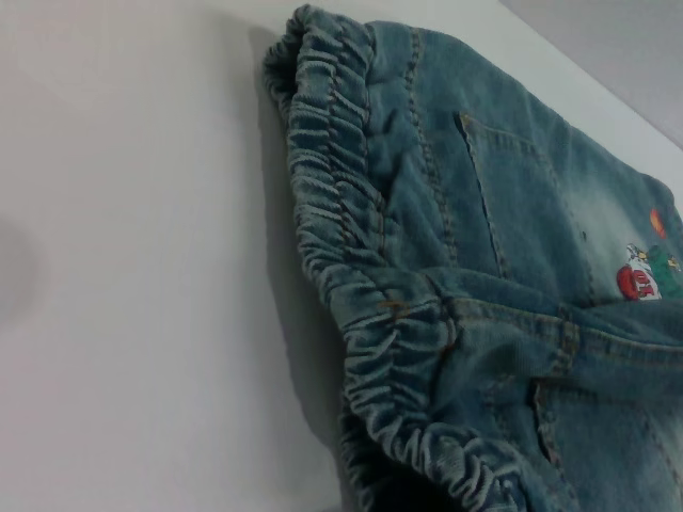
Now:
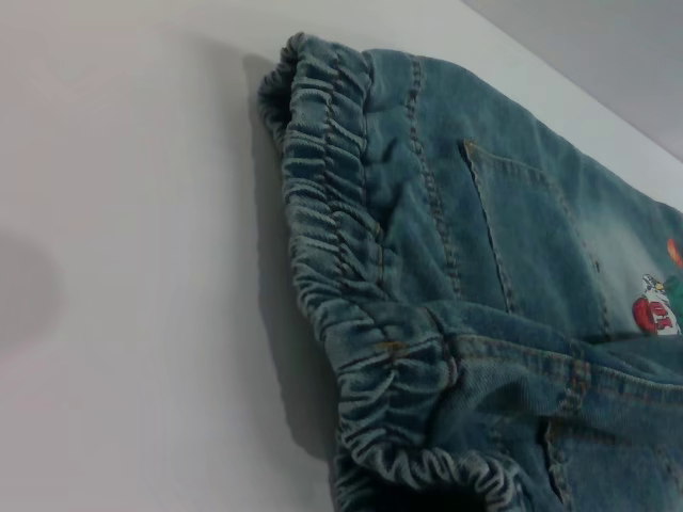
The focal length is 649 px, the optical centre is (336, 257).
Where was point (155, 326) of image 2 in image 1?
[176, 250]
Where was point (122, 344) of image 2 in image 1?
[147, 262]
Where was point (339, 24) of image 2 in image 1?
out of view
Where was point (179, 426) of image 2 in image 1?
[199, 339]
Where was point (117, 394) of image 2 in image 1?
[144, 306]
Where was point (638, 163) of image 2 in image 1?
[626, 138]
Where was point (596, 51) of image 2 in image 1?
[588, 25]
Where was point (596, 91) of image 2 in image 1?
[587, 65]
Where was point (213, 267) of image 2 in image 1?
[228, 201]
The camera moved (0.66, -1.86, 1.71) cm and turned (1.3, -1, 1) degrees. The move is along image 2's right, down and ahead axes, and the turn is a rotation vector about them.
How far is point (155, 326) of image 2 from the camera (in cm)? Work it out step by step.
Match in image 1: (176, 250)
Lens distortion: small
Without the rotation = (176, 250) rotated by (-1.3, 1, -1) degrees = (188, 267)
Shift in y = 267 − 326 = -59 px
Pixels from centre = 267 − 257 = 10 px
Depth = (focal length × move down − pixels from centre × move ahead) ÷ shift = (649 × (-1.86) − 10 × 1.71) ÷ (-59) = (-1207.14 − 17.1) ÷ (-59) = -1224.24 ÷ (-59) = 20.7 cm
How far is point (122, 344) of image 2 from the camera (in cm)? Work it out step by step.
Match in image 1: (147, 262)
Lens distortion: small
Without the rotation = (147, 262) rotated by (-1.3, 1, -1) degrees = (159, 280)
Shift in y = 280 − 344 = -64 px
Pixels from centre = 280 − 257 = 23 px
Depth = (focal length × move down − pixels from centre × move ahead) ÷ shift = (649 × (-1.86) − 23 × 1.71) ÷ (-64) = (-1207.14 − 39.33) ÷ (-64) = -1246.47 ÷ (-64) = 19.5 cm
